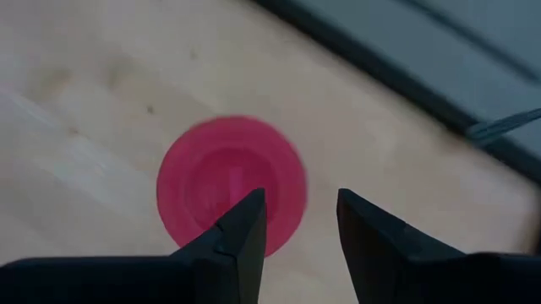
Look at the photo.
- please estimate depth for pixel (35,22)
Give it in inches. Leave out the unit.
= 10.9
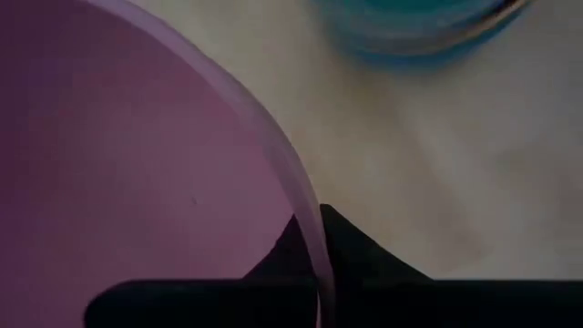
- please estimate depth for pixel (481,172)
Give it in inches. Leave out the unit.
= 9.5
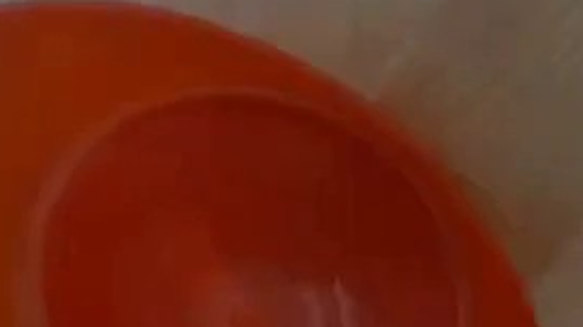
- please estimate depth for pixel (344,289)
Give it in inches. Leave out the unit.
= 5.4
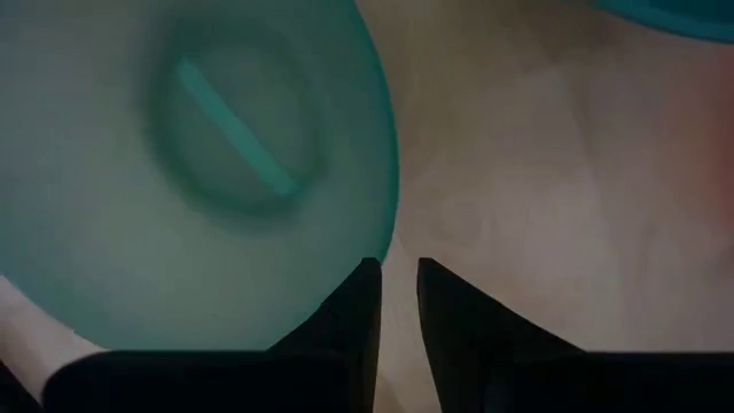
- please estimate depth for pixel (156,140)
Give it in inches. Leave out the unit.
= 7.4
